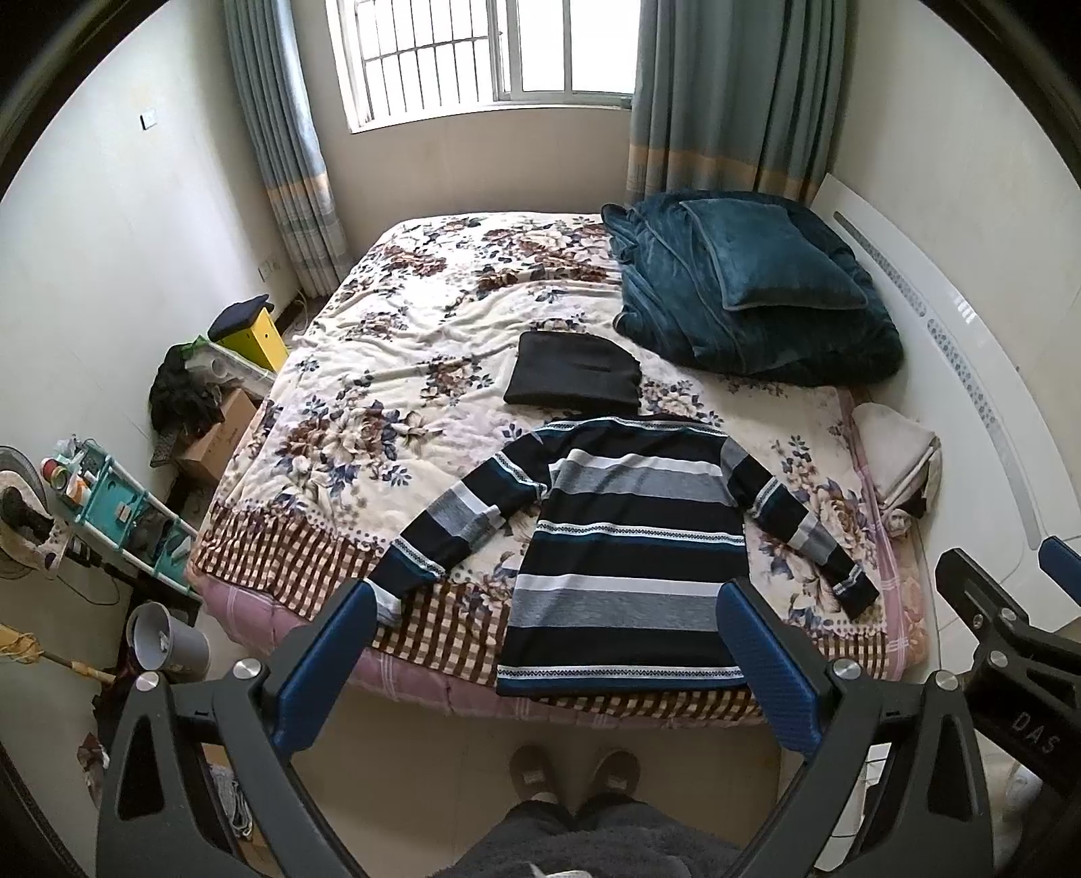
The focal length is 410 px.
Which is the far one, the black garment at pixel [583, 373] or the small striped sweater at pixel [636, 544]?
black garment
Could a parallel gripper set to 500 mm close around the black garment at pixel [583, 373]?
yes
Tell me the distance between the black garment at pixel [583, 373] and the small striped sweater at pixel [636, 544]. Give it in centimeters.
41.7
